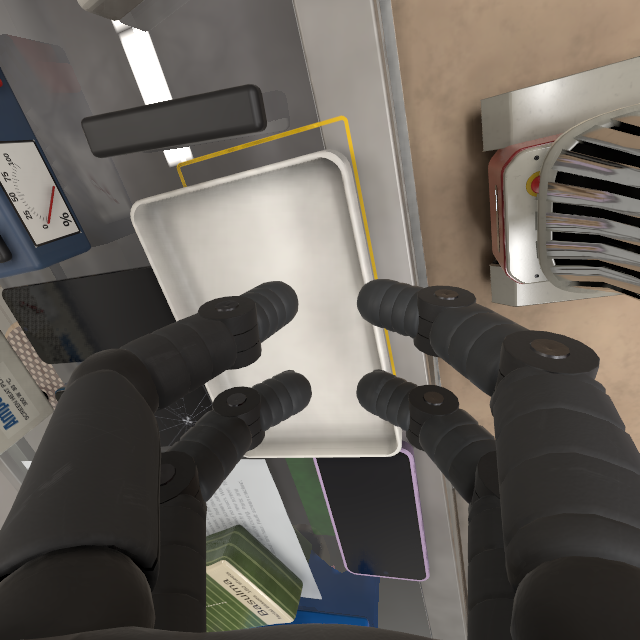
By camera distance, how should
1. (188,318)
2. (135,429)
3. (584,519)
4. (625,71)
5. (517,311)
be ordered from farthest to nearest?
(517,311), (625,71), (188,318), (135,429), (584,519)

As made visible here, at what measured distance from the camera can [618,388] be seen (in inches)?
43.96

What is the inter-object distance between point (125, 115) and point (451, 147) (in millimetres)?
910

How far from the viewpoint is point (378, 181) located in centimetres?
19.8

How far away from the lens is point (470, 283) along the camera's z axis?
42.02 inches

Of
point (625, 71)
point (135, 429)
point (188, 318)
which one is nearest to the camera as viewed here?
point (135, 429)

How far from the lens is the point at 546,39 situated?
2.602 ft

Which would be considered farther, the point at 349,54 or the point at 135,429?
the point at 349,54

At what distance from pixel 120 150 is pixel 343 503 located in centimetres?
29.6

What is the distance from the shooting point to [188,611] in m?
0.071

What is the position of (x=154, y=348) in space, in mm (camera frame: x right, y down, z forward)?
(-38, 7, 85)

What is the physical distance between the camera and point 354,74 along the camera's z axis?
17.9 cm

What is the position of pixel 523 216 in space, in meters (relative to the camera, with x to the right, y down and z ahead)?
(0.407, -0.207, 0.743)

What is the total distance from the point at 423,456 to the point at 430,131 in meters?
0.874

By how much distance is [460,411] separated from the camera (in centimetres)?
11.7

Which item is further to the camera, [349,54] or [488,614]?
[349,54]

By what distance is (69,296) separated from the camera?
11.04 inches

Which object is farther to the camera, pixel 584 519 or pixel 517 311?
pixel 517 311

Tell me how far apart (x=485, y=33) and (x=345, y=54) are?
87.9cm

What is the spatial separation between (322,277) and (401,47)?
0.885m

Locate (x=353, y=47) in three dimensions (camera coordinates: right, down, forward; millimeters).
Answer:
(16, -127, 174)

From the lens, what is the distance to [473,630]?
69 millimetres

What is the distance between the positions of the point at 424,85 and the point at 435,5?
0.483 ft
